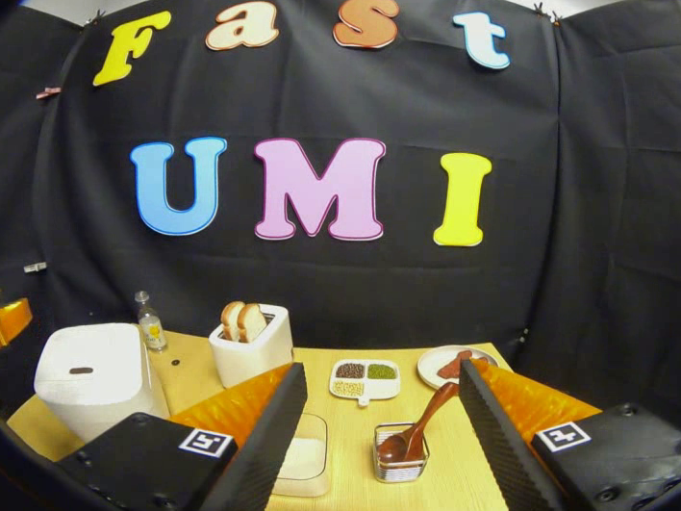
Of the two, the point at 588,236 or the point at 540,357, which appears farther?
the point at 540,357

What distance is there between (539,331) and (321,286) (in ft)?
2.508

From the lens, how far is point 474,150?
0.803 metres

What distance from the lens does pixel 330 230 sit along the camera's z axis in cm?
85.8

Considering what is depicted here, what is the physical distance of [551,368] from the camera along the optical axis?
0.801 meters

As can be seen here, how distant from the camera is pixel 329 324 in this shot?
926mm

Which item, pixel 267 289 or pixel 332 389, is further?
pixel 267 289

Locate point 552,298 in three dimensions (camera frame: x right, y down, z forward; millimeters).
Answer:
(697, 183, 848)

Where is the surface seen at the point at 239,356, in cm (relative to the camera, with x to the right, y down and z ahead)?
(-20.4, 23.0, 56.8)

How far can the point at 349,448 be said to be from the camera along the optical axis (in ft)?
1.472

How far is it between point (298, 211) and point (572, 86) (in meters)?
1.064

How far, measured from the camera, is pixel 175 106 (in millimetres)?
743

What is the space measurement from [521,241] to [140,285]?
1.249m

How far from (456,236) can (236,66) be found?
0.897 metres

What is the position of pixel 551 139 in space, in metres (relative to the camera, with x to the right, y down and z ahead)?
(0.708, -0.437, 0.796)

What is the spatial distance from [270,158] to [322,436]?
30.40 inches

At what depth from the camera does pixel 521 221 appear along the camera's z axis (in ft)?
2.794

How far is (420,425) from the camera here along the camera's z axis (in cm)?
38.5

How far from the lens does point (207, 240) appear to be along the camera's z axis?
2.851 ft

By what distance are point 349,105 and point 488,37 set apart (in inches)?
23.45
